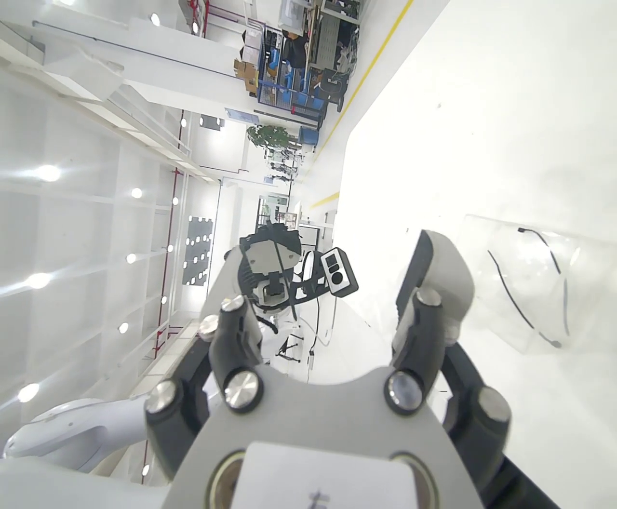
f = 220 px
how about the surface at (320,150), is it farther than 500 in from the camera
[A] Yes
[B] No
B

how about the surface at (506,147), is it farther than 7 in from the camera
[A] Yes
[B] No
A

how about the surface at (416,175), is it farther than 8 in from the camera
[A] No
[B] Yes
B

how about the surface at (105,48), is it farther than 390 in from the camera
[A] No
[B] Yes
A

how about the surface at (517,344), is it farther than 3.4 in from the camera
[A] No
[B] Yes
B

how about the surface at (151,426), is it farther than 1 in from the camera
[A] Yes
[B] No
A

